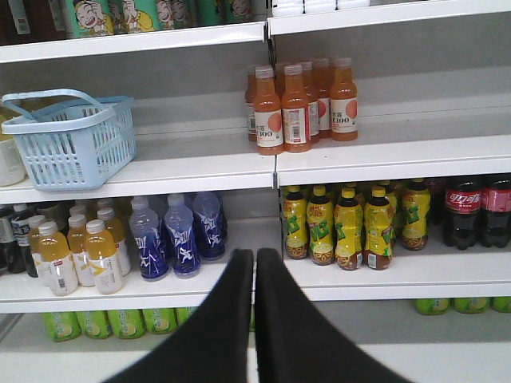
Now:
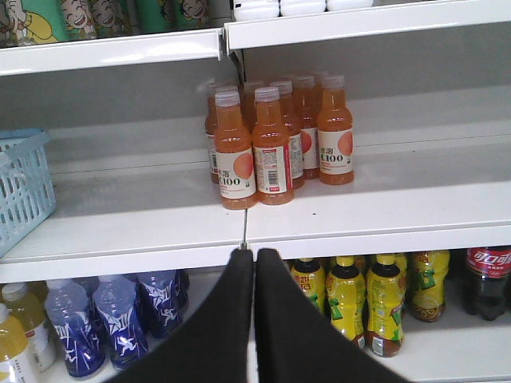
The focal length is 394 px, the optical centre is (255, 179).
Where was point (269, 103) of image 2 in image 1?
[294, 76]
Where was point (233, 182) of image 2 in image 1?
[267, 134]
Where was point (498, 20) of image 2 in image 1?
[449, 15]
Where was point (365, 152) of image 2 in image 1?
[366, 121]
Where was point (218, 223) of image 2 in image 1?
[256, 162]
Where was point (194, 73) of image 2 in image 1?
[237, 58]
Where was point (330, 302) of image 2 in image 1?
[336, 226]
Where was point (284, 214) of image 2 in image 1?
[304, 157]
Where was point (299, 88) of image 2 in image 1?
[317, 67]
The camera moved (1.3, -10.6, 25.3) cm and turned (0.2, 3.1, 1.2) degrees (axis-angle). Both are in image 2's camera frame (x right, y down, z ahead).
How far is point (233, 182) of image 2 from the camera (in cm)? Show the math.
Same point in image 1: (267, 134)
Lens distortion: small
Corrected for the turn = (267, 134) rotated by (-0.2, -3.1, -1.2) degrees = (245, 135)
Shift in y = 135 - 182 = -47 px
Pixels from centre = 135 - 179 = -44 px
Depth = (focal length * move down - pixels from centre * move ahead) / shift = (394 * (-10.6) - (-44) * 25.3) / (-47) = (-4176.4 - (-1113.2)) / (-47) = -3063.2 / (-47) = 65.2 cm
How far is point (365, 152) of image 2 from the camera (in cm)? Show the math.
Same point in image 1: (366, 121)
Lens distortion: small
Corrected for the turn = (366, 121) rotated by (-0.2, -3.1, -1.2) degrees = (342, 121)
Shift in y = 121 - 152 = -31 px
Pixels from centre = 121 - 179 = -58 px
Depth = (focal length * move down - pixels from centre * move ahead) / shift = (394 * (-10.6) - (-58) * 25.3) / (-31) = (-4176.4 - (-1467.4)) / (-31) = -2709 / (-31) = 87.4 cm
